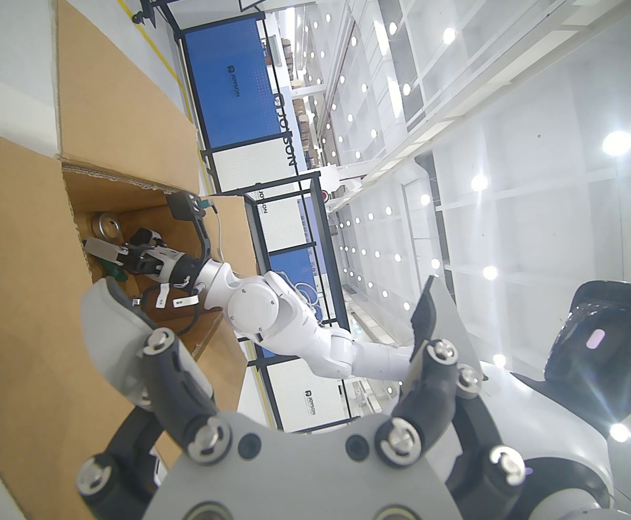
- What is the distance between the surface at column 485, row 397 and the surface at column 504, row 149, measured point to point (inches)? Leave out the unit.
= 187.9
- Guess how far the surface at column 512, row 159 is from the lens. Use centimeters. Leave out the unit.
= 380.3
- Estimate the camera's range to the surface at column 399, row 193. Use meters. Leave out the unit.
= 5.659
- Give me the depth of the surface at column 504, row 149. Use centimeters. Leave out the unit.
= 387.2
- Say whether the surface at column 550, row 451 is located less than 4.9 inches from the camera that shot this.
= No.
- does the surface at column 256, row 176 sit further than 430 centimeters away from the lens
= No.
